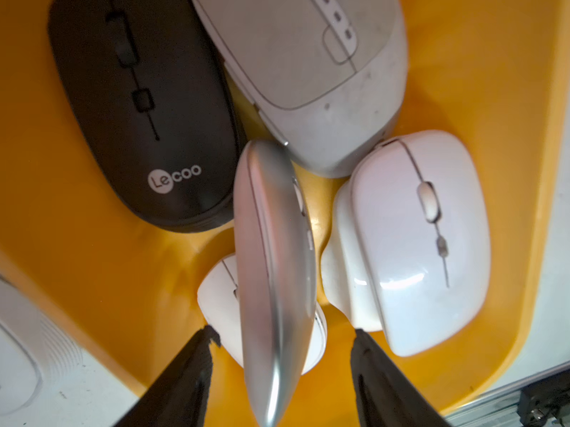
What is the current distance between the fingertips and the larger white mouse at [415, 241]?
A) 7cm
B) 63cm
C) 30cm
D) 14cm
A

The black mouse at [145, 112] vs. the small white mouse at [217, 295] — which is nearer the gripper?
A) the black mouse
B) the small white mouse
B

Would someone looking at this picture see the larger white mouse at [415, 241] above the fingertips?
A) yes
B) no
A

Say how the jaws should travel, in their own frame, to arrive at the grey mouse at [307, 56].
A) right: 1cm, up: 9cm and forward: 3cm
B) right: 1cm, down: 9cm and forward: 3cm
A

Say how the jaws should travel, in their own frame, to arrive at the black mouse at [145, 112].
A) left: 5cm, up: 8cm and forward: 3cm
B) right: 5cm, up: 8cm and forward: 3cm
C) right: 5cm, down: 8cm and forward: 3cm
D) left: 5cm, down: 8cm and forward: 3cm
A

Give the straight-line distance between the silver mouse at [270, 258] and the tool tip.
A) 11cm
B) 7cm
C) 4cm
C

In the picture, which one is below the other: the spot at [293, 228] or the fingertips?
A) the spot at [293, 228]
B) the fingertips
B

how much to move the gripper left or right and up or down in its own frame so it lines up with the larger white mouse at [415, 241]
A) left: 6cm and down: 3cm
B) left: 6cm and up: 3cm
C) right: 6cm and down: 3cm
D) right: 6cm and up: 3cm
D

